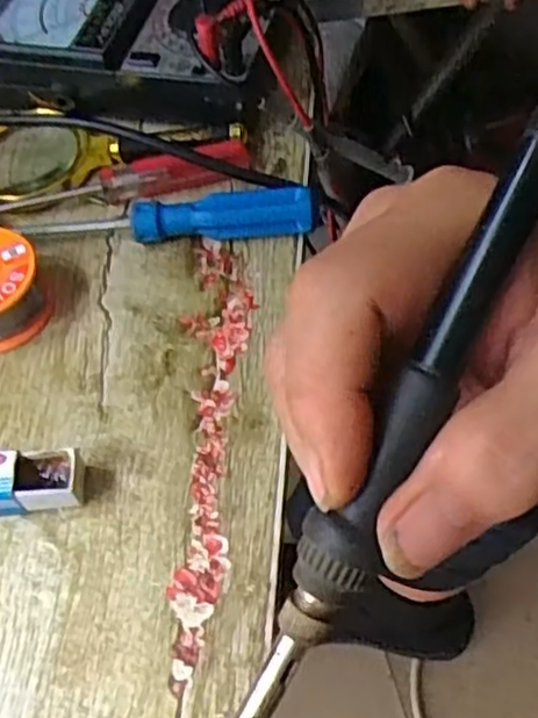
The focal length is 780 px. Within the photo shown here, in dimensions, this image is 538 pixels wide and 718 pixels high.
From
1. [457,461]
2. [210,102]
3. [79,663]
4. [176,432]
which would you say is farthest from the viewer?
[210,102]

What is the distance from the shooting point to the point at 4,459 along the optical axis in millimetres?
317

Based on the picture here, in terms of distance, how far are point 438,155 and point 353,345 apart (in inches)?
26.74

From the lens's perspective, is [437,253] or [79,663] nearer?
[437,253]

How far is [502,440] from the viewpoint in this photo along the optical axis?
167 millimetres

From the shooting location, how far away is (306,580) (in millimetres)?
182

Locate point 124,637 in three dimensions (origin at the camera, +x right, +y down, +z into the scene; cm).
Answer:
(-5.4, 10.5, 29.4)

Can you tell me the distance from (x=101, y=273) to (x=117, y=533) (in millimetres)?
138

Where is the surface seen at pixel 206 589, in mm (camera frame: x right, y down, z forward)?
(-24, 89, 301)

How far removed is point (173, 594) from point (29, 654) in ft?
0.187

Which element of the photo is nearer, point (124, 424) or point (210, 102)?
point (124, 424)

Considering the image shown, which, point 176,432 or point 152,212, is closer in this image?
point 176,432

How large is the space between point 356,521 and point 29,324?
9.77 inches

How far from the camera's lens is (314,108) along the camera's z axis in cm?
45.4

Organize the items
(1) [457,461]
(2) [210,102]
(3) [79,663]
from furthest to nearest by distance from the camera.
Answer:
1. (2) [210,102]
2. (3) [79,663]
3. (1) [457,461]

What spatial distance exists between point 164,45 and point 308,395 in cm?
32.1

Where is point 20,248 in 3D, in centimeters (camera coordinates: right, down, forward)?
(-11.6, -5.2, 36.7)

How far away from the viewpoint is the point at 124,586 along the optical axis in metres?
0.305

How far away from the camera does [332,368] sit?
0.168 meters

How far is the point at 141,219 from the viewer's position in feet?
1.269

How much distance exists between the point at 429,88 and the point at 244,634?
27.59 inches

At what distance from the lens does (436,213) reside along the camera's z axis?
179mm

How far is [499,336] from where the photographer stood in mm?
184
